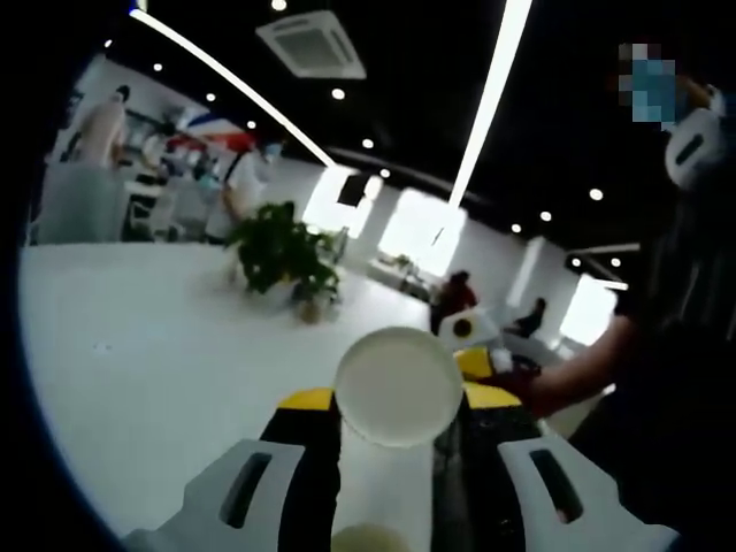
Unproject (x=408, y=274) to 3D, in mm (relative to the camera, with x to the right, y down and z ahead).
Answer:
(229, -111, 3290)

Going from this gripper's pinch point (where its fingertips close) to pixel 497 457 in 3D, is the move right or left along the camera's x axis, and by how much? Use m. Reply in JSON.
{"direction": "right", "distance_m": 0.034}

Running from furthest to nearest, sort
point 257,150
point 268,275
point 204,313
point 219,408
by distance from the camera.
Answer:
1. point 257,150
2. point 268,275
3. point 204,313
4. point 219,408

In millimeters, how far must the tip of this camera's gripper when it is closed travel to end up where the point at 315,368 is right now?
460

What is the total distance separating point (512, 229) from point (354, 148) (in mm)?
3787

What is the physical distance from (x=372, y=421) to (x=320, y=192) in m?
5.816

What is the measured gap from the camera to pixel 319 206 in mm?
5221

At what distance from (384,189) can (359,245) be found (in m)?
1.427

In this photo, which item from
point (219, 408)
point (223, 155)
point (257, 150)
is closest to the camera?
point (219, 408)

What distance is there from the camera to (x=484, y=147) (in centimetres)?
288.5

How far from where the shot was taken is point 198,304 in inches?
19.78

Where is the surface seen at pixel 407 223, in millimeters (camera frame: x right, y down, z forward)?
(346, -1280, 5230)

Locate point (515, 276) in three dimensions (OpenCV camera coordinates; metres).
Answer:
(2.669, -0.129, 4.811)

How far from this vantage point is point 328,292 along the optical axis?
2.598 feet

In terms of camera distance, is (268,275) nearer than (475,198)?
Yes

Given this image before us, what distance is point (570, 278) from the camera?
13.443 feet

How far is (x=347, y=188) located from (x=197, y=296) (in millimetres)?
1953

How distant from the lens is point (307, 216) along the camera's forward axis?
5.234 m

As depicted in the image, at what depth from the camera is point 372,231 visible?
17.487ft

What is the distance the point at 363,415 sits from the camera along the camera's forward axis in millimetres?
85

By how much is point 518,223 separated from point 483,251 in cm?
99.1

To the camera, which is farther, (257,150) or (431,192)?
(431,192)

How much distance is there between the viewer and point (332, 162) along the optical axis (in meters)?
5.191

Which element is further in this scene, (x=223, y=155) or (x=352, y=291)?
(x=223, y=155)

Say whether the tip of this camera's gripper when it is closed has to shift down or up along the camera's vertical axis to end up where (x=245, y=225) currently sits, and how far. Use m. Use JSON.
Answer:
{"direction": "up", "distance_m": 0.223}

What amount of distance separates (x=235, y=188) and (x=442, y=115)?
270.3 cm

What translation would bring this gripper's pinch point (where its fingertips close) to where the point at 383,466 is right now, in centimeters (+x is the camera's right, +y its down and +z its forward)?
(-1.1, 24.9, 19.3)
